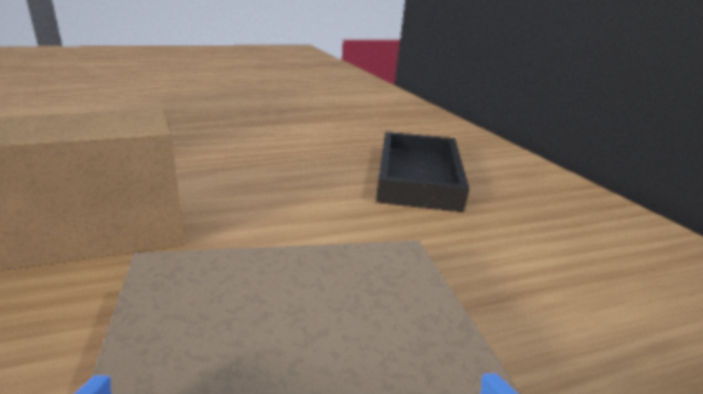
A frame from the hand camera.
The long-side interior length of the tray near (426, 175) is 0.098 m.
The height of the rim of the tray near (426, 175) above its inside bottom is 0.013 m.
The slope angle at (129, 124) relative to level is 0 deg.
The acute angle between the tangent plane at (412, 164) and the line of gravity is 90 deg.
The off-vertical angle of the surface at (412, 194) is 0 deg.
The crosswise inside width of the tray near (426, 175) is 0.050 m.
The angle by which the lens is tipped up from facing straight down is 65 deg.
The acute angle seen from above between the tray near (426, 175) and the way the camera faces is 4 deg.
